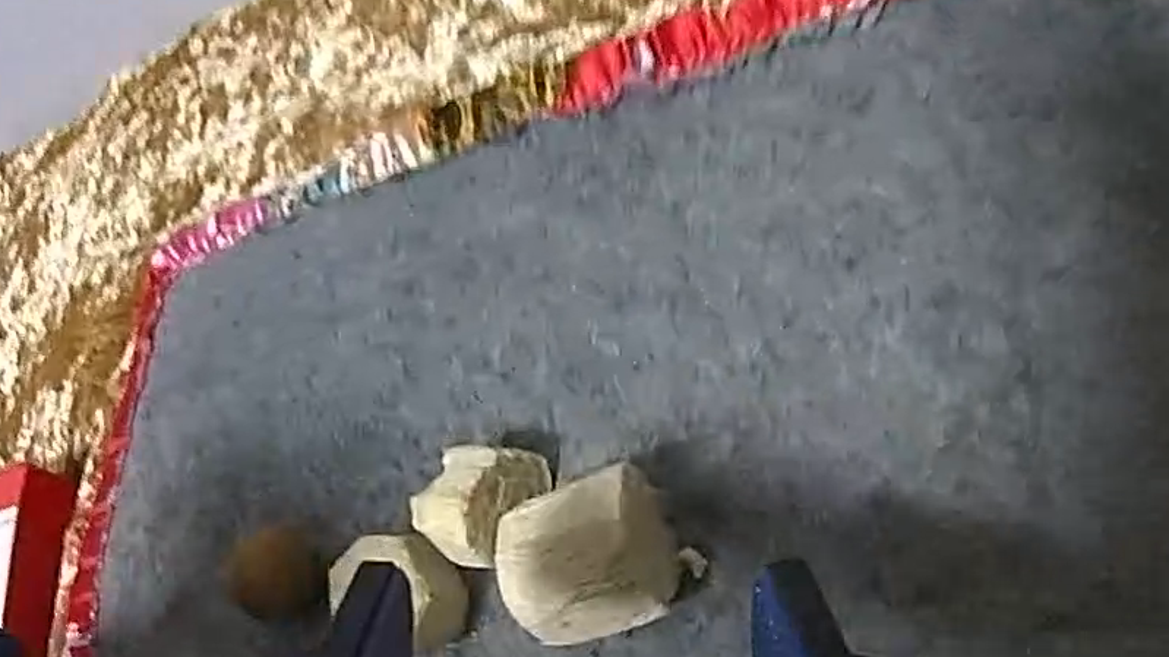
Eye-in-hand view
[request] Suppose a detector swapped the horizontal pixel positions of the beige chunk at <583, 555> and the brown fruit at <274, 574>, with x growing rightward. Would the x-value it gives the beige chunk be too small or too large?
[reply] too small
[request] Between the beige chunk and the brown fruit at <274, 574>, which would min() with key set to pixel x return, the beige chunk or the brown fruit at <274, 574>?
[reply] the brown fruit
